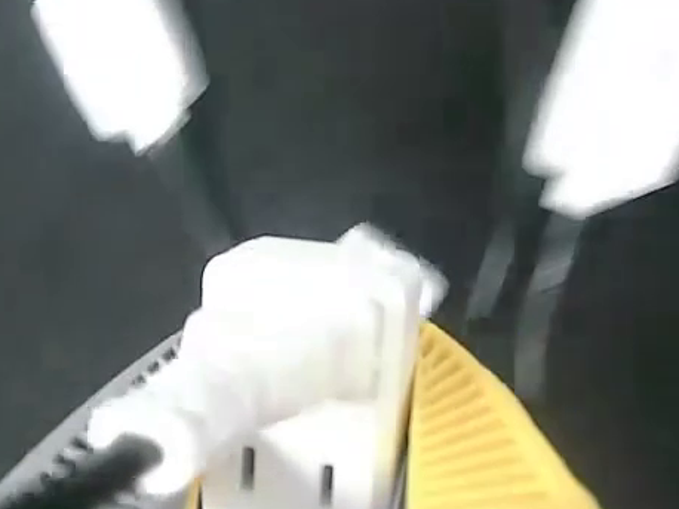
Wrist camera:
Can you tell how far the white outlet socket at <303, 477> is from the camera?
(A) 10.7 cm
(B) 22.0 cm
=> (A)
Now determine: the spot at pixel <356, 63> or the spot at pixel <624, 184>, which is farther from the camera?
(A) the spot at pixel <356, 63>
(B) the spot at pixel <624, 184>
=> (A)
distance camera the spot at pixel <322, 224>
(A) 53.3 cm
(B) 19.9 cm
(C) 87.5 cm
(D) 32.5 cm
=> (B)
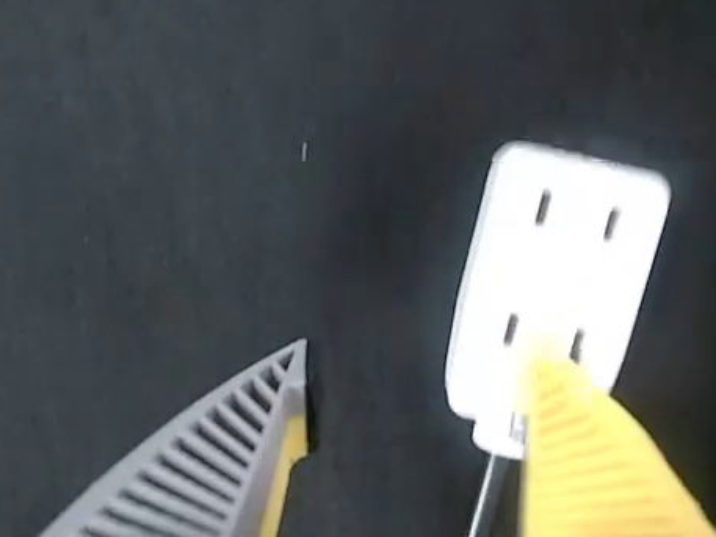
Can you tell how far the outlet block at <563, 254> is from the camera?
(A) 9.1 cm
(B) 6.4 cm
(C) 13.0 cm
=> (C)
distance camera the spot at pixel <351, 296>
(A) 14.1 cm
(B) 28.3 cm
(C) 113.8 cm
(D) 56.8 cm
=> (A)
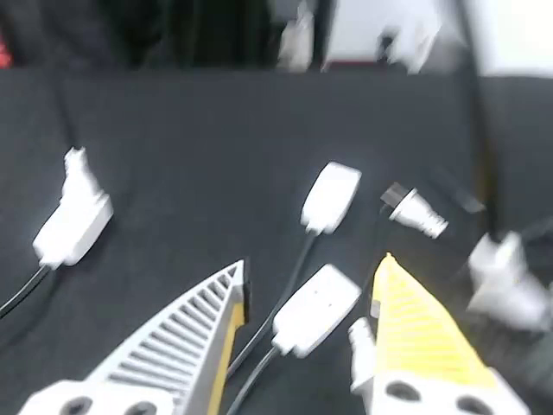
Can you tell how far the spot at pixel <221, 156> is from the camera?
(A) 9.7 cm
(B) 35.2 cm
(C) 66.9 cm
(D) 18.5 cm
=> (B)
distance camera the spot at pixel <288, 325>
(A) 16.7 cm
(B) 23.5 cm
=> (B)
